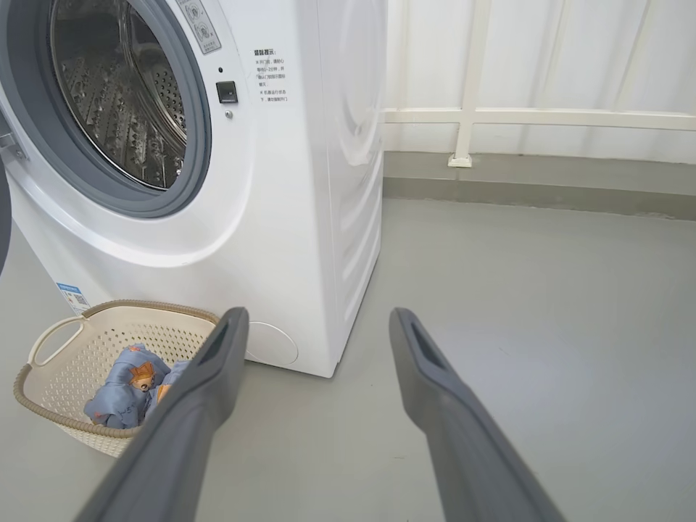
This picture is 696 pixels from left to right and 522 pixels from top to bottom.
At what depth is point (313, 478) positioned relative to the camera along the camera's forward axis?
48.0cm

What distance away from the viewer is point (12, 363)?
64.1 cm

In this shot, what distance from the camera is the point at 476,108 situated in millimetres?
1090

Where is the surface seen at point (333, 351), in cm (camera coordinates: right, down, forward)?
(-2.2, 14.4, 56.9)

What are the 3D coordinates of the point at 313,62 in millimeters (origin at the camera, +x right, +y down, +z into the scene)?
(-33, -190, 341)

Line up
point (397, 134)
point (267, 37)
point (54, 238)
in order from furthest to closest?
1. point (397, 134)
2. point (54, 238)
3. point (267, 37)

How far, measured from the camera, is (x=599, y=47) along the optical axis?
37.37 inches

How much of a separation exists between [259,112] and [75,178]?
0.349 metres

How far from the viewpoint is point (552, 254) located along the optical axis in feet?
2.953

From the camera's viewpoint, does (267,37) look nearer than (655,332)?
Yes

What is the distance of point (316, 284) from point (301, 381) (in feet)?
0.742

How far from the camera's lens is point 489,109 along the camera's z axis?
1070 mm

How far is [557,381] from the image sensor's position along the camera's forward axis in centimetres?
60.3

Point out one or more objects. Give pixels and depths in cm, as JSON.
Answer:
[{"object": "grey floor", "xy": [568, 327], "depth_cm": 70.0}]

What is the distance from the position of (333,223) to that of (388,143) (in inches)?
34.58

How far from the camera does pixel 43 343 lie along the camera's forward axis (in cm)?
49.3

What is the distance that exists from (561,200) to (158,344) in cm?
108.2

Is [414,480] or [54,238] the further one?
[54,238]
